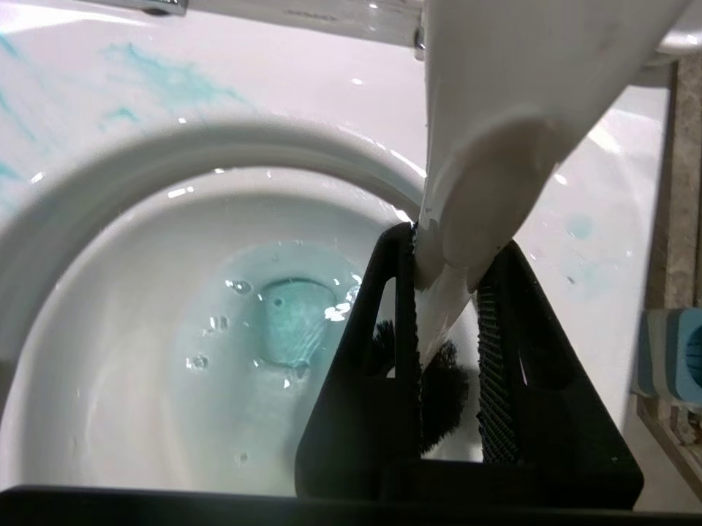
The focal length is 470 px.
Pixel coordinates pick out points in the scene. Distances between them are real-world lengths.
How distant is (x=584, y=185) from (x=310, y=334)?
0.264 m

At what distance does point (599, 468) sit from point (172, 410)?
1.155 ft

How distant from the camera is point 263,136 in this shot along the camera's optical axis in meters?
0.256

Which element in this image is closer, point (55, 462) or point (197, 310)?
point (55, 462)

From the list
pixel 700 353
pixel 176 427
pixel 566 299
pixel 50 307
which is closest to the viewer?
pixel 566 299

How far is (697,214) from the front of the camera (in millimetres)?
617

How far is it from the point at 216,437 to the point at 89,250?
175 millimetres

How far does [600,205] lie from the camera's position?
0.789ft

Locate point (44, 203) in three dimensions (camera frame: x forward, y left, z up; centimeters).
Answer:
(24.1, 14.6, 2.8)

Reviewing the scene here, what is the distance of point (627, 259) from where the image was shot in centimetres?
23.8

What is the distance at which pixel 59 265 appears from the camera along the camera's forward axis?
0.281 metres

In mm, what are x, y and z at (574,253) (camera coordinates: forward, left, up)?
(238, -117, 5)

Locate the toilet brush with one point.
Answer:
[499,131]

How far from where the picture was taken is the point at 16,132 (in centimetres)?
23.6

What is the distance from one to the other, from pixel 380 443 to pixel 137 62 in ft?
0.767

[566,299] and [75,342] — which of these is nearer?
[566,299]

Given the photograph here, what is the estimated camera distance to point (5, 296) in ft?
0.838

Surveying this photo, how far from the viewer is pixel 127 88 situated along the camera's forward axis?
0.784 ft
